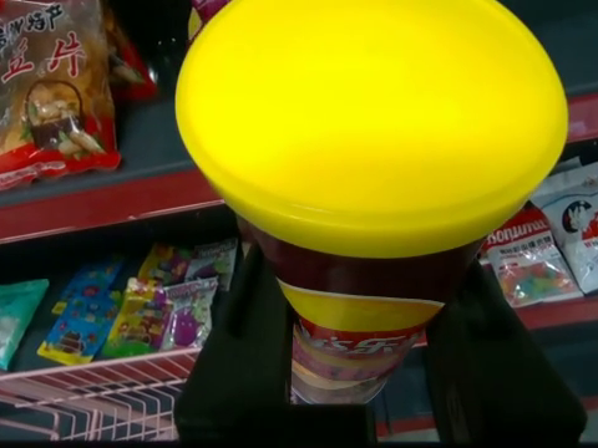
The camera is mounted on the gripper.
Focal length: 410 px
How much larger is the depth of the spot at pixel 583,164 than that of the spot at pixel 107,405?
Depth difference is 0.130 metres.
The spot at pixel 175,167: more than 0.6 metres from the lens or not? (Y/N)
N
Calculate the distance from the spot at pixel 578,258 to the spot at pixel 107,405.
The distance is about 0.811 metres.
Is the separation between the spot at pixel 130,238 and the camera under 2 metres? (Y/N)
Y
